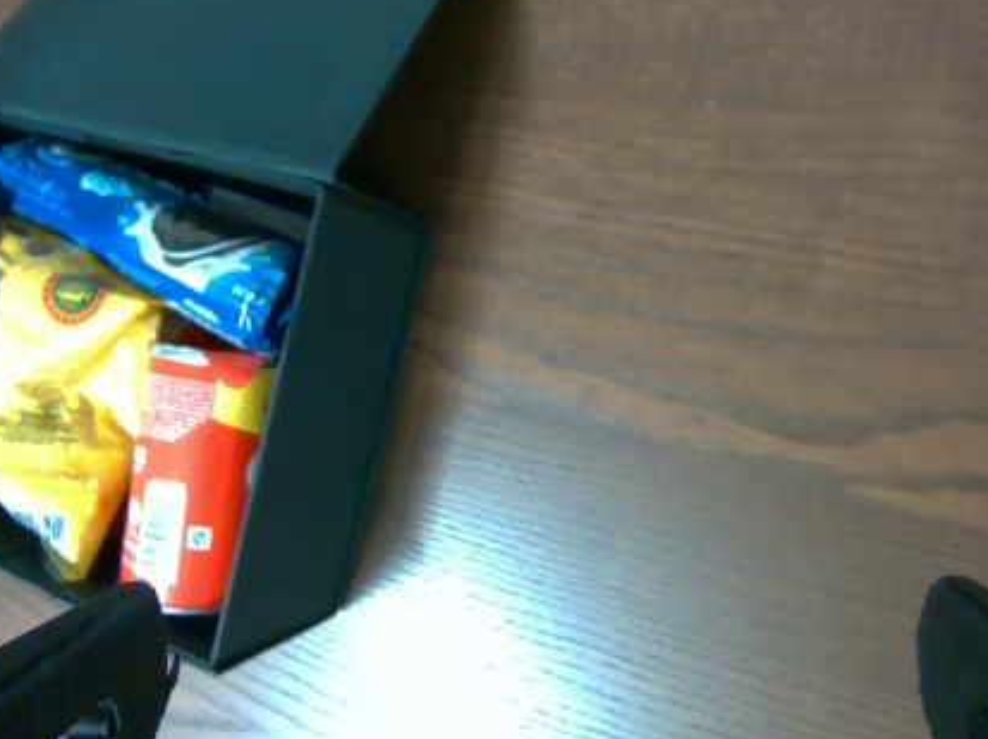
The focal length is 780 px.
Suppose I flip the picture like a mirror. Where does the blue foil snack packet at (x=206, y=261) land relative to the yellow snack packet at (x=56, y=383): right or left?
left
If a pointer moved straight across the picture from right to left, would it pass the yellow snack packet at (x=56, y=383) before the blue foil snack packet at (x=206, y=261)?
no
